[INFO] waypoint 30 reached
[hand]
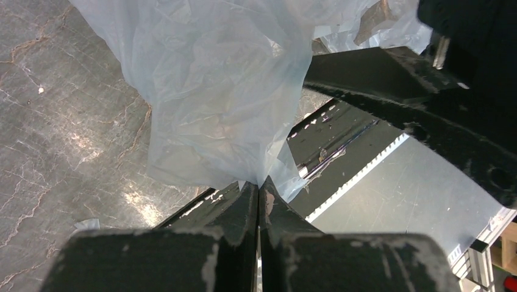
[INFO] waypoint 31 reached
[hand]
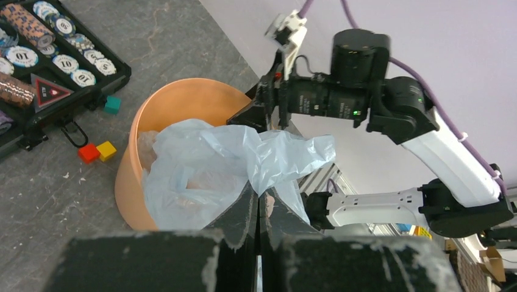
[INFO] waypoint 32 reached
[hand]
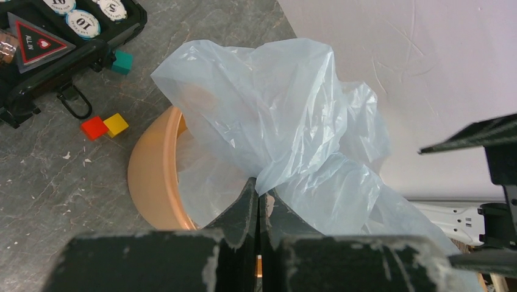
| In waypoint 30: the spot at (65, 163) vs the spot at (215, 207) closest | The spot at (65, 163). |
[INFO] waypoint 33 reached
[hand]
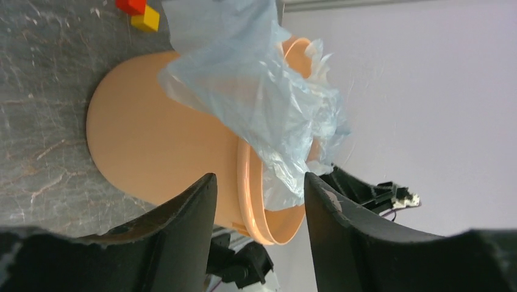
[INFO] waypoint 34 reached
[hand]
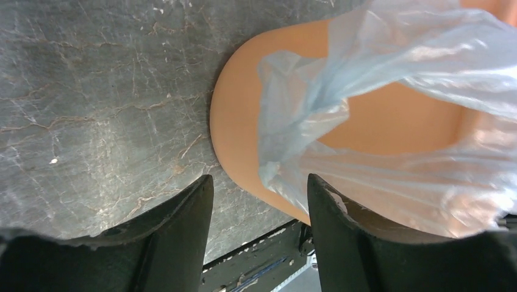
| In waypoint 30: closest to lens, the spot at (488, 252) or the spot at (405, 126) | The spot at (405, 126). |
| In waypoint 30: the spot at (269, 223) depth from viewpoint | 0.081 m. |
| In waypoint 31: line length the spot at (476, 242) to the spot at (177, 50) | 1.542 m. |
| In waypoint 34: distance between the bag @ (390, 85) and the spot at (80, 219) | 0.260 m. |
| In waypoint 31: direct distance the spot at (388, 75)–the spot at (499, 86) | 0.232 m. |
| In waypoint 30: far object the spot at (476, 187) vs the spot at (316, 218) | The spot at (476, 187). |
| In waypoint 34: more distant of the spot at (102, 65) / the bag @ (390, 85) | The spot at (102, 65). |
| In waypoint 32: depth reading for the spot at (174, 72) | 0.163 m. |
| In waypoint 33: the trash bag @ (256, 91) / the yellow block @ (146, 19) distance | 0.263 m. |
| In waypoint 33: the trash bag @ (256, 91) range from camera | 0.190 m. |
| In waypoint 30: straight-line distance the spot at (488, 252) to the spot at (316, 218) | 0.522 m. |
